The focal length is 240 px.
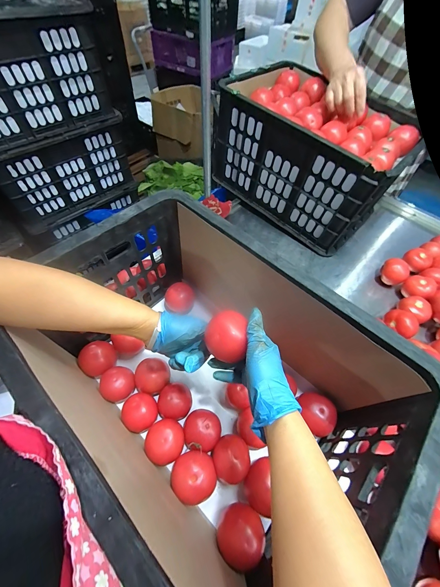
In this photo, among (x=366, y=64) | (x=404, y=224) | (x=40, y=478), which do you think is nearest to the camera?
(x=40, y=478)

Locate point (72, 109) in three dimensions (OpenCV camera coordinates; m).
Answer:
(-0.480, -0.598, 0.778)

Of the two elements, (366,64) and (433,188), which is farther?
(433,188)

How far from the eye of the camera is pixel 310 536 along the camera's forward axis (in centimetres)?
16.4

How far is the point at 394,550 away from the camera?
18.5 cm

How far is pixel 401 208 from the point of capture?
0.876m

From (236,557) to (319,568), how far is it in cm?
23.6

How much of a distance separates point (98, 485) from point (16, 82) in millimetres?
979

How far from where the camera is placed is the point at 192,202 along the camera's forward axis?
402 mm

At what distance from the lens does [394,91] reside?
0.664m

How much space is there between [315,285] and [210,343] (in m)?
0.162

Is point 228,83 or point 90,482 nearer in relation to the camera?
point 90,482

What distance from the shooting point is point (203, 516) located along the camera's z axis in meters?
0.372

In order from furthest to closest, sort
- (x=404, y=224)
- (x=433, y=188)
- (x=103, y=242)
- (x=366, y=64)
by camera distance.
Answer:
(x=433, y=188)
(x=404, y=224)
(x=366, y=64)
(x=103, y=242)

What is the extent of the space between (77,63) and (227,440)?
1.082 metres

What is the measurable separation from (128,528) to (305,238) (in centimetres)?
71.4

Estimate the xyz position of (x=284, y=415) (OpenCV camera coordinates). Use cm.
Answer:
(6.4, 11.9, 23.4)

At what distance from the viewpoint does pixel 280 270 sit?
33.9 cm

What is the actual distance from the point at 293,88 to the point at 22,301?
90.4cm

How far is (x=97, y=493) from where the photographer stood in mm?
194

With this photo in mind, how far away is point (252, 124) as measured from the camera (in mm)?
618

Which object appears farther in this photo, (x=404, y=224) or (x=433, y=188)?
(x=433, y=188)

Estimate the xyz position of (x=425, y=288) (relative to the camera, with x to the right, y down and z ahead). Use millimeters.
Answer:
(504, -11, 586)
